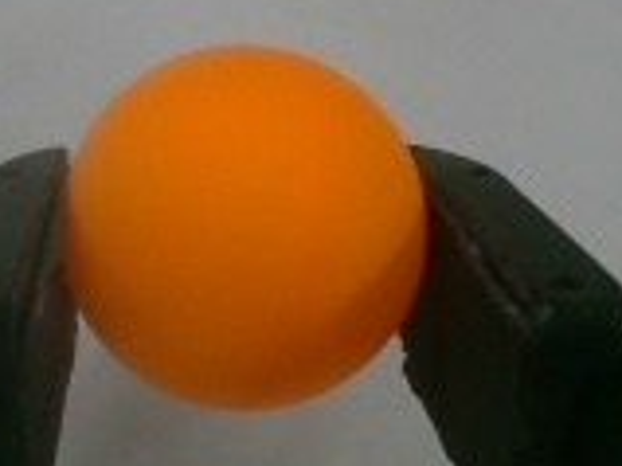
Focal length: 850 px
- which farther the ball at (244, 225) or the surface at (416, 315): the surface at (416, 315)
- the surface at (530, 424) distance to camera: 7.2 cm
- depth to the surface at (224, 111): 7.1 cm
- measured depth of the surface at (185, 338): 7.2 cm
- estimated depth of the surface at (76, 68): 16.7 cm
